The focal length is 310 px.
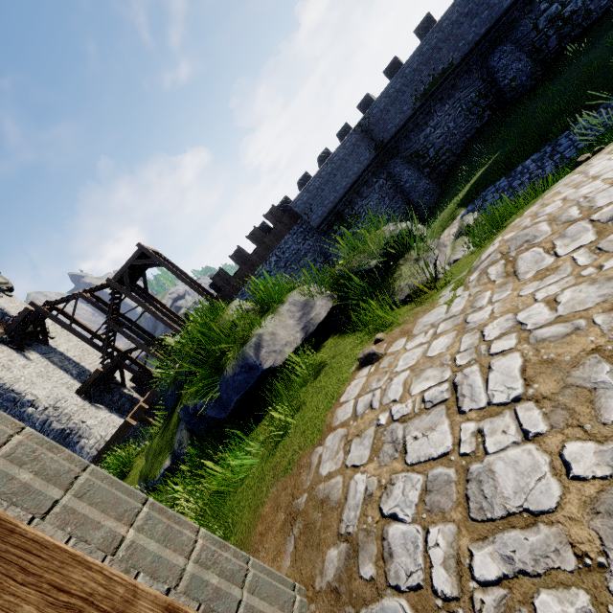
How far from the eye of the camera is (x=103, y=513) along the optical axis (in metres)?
1.53

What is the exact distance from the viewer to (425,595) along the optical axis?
138cm

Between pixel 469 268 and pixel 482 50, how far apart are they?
2310cm

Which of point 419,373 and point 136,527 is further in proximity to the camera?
point 419,373

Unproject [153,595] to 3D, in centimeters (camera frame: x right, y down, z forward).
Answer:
(-67, 126, 133)

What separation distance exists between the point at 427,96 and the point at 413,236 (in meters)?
21.3

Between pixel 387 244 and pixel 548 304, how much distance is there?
3381mm

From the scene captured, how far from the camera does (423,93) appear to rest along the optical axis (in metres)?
20.8

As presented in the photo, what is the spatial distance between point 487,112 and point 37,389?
109 feet

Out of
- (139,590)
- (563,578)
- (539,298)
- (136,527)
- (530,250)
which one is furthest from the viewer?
(530,250)

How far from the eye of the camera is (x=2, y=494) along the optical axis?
1339 mm

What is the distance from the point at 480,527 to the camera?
1.36 metres

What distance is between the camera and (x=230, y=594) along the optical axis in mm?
1633

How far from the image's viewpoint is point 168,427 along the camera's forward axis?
661 centimetres

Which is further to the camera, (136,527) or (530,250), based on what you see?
(530,250)

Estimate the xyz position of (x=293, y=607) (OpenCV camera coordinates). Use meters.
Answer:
(-0.08, 1.77, 1.80)

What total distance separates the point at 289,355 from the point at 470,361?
3.06 m

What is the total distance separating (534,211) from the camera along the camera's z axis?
3.73m

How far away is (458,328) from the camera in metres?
2.74

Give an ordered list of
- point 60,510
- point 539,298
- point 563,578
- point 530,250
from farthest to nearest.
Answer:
point 530,250 → point 539,298 → point 60,510 → point 563,578

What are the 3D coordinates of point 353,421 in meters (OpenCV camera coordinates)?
(0.41, 1.01, 2.68)

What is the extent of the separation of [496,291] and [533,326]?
3.36 feet

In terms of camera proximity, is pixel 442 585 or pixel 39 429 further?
pixel 39 429
